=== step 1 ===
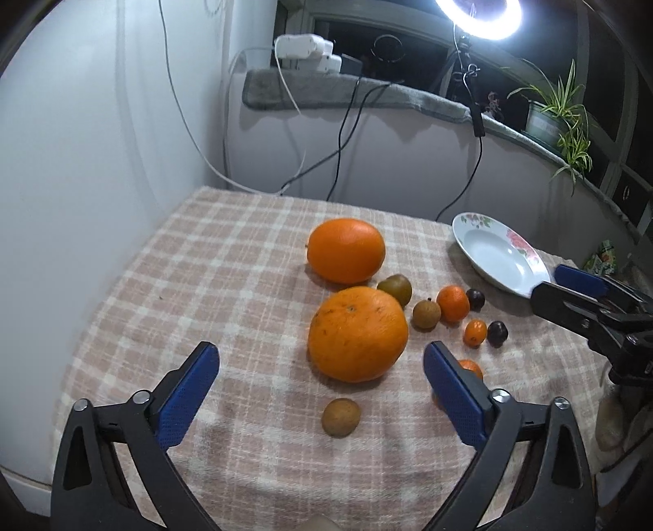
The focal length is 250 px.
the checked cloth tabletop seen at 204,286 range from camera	0.227 m
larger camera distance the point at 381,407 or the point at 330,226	The point at 330,226
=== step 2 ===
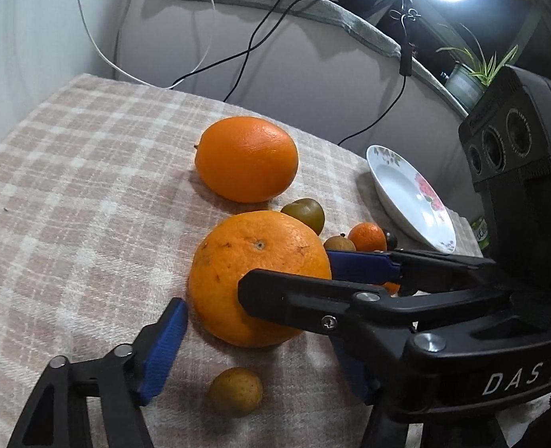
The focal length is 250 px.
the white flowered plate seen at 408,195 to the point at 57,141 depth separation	0.193 m
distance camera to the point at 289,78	0.383 m
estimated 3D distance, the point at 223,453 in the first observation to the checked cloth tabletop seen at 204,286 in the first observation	0.155 m
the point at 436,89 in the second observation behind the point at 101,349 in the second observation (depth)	0.281 m
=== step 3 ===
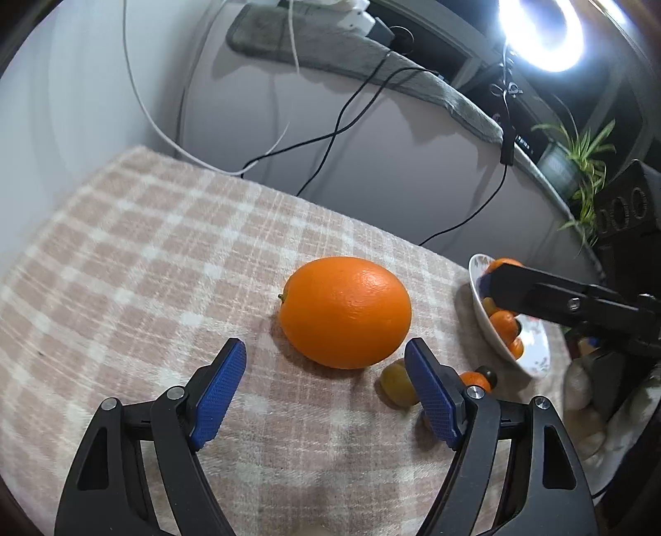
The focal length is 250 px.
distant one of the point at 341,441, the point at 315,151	The point at 315,151
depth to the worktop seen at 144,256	0.138 m
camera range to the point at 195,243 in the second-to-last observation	0.150 m
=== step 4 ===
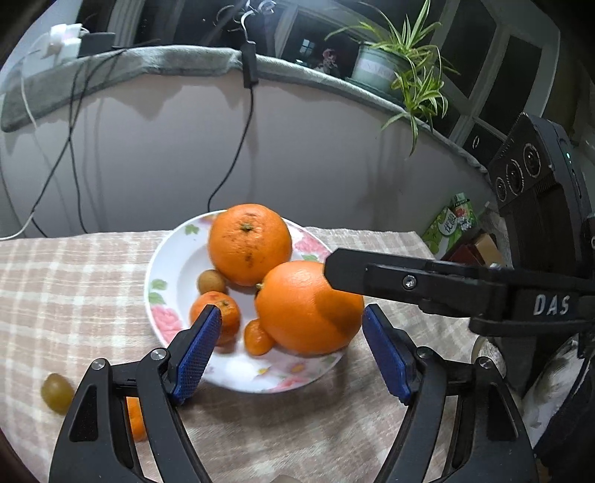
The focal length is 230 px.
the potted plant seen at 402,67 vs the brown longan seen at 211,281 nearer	The brown longan
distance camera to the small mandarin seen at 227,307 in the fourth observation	0.151 m
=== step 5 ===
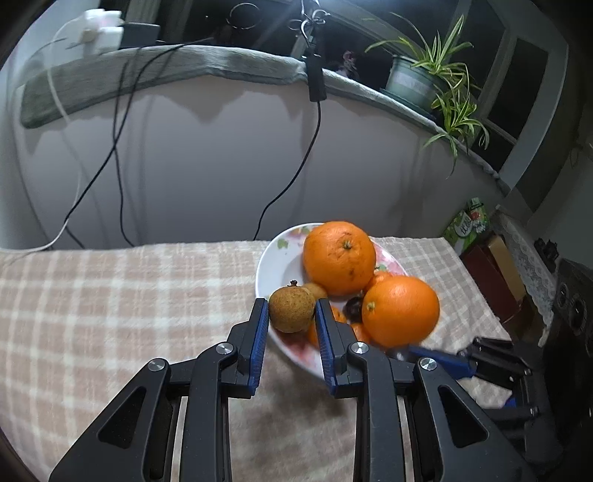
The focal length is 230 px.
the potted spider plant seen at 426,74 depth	0.309 m
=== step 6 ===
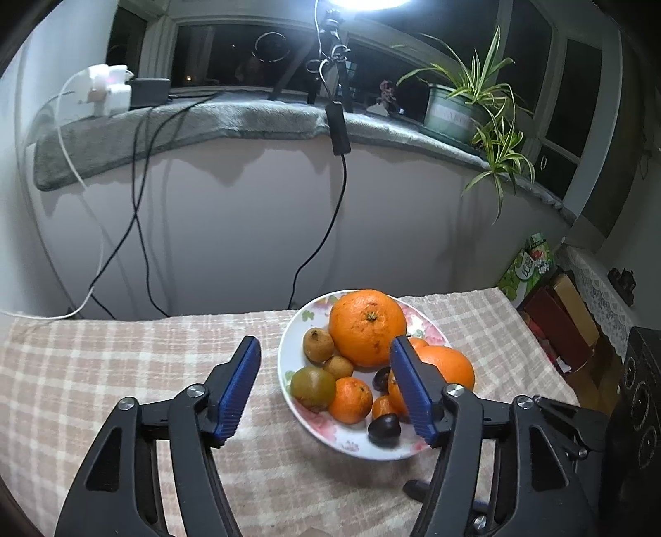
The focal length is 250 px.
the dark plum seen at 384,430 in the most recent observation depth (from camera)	0.153 m
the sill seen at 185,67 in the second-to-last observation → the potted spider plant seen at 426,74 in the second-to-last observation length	0.447 m
